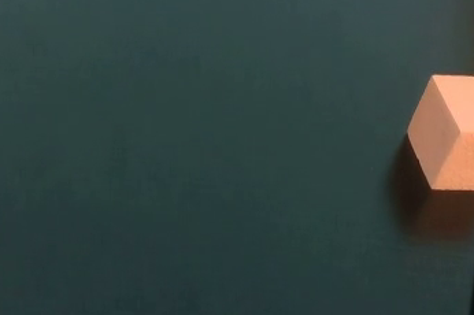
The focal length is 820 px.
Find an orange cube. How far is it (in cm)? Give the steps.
Pixel: (469, 133)
Opposite edges: (472, 76), (472, 191)
Size in the image = 191 − 76 = 115 px
Real size ≈ 5.4 cm
Distance = focal length × real size / size in the image = 820 × 5.4 / 115 = 38.5 cm
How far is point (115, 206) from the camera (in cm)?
34.7
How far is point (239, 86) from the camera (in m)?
0.42
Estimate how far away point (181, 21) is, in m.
0.45
